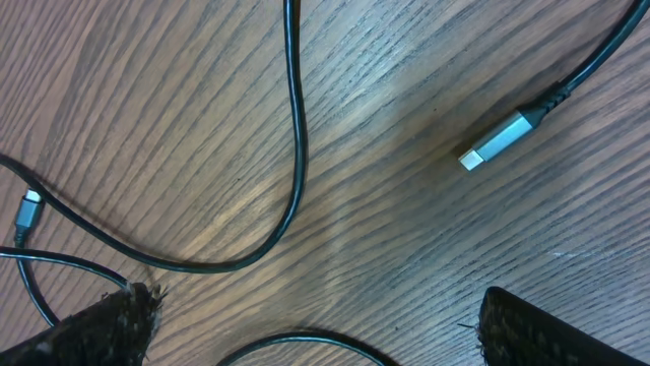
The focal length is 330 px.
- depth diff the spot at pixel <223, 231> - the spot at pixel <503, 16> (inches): 2.4
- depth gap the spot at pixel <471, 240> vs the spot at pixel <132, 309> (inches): 2.4
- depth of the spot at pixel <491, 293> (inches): 3.6
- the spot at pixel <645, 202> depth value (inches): 4.8
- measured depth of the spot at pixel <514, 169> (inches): 5.2
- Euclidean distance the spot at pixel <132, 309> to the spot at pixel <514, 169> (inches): 5.5
